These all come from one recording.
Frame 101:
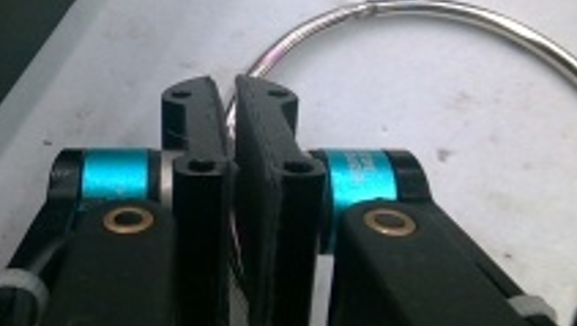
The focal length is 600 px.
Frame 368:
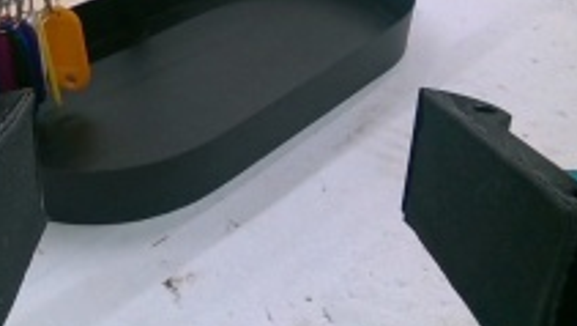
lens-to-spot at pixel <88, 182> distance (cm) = 23.1
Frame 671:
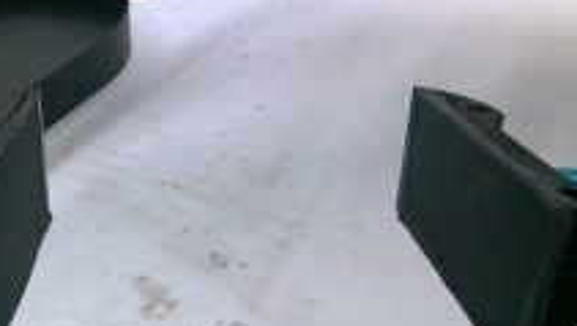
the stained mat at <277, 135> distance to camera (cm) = 30.7
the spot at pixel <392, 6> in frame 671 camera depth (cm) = 43.8
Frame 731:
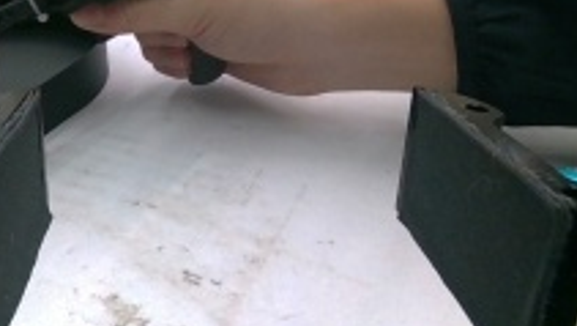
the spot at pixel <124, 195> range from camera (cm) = 27.1
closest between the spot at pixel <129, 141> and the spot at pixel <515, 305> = spot at pixel <515, 305>
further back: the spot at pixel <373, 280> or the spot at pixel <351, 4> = spot at pixel <351, 4>
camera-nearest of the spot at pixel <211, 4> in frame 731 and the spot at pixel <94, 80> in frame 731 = spot at pixel <211, 4> in frame 731
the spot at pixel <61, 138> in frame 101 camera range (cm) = 11.0
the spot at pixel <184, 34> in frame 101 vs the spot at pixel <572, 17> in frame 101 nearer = spot at pixel <184, 34> in frame 101
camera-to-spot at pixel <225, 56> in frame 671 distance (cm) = 36.8
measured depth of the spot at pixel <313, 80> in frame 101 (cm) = 12.6
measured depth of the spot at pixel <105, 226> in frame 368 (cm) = 24.7
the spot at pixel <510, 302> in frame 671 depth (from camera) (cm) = 8.6
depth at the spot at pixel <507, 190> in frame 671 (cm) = 8.7
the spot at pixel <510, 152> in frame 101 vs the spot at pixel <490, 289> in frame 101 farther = spot at pixel <510, 152> in frame 101
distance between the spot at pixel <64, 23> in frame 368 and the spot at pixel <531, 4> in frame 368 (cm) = 32.9
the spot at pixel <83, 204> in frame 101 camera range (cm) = 7.8
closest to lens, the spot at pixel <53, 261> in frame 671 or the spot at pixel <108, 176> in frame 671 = spot at pixel <53, 261> in frame 671
